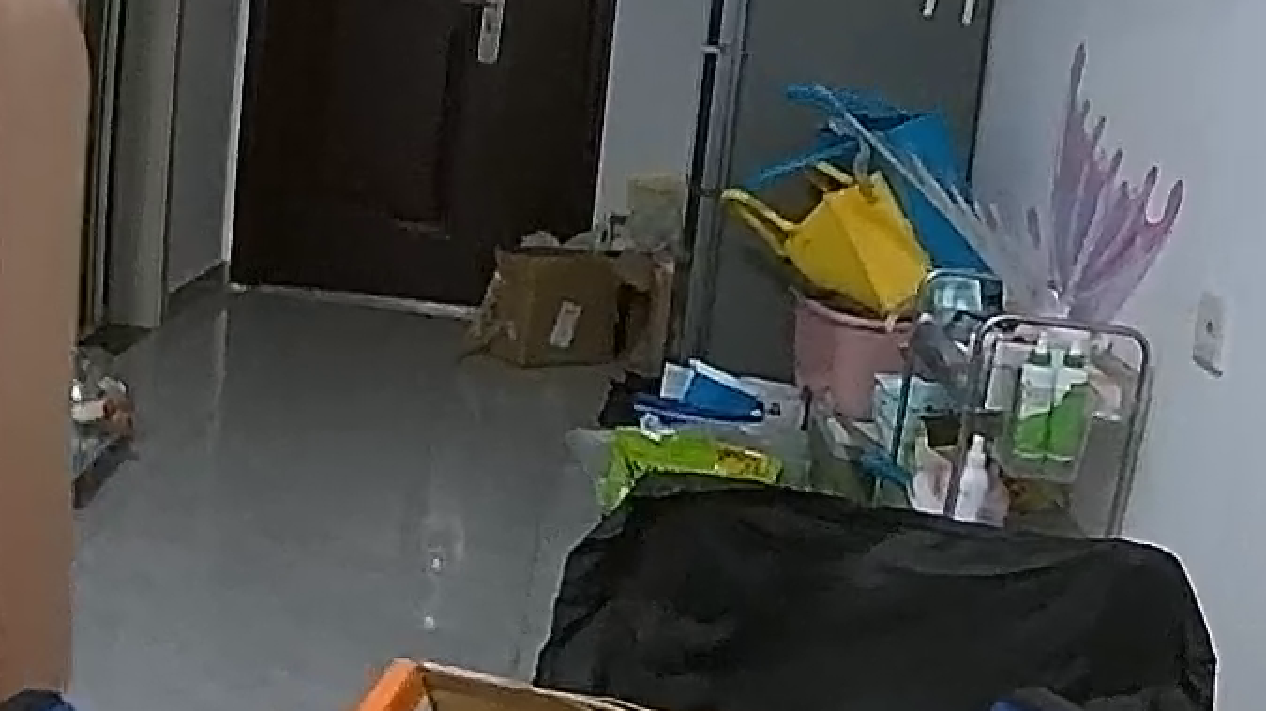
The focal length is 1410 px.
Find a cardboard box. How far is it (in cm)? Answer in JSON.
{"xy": [548, 310], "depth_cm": 401.3}
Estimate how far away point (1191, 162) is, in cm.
167.2
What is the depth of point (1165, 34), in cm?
178.4
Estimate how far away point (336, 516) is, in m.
2.695
